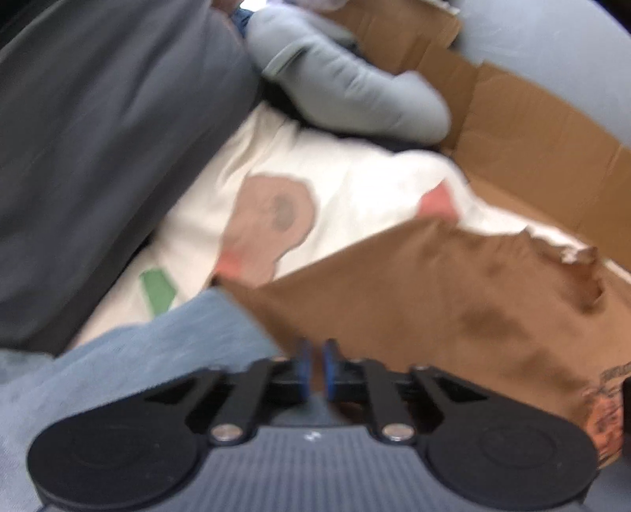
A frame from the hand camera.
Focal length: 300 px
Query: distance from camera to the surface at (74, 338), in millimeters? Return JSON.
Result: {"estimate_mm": 187}
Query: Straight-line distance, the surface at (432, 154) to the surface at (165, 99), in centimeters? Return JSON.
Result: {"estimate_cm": 25.2}
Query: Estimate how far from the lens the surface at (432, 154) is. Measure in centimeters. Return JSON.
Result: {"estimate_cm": 26.8}
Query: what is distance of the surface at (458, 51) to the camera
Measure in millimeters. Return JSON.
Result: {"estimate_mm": 278}
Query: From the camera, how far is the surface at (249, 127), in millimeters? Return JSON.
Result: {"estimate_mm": 243}
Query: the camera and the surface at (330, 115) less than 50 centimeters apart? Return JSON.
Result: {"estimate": true}
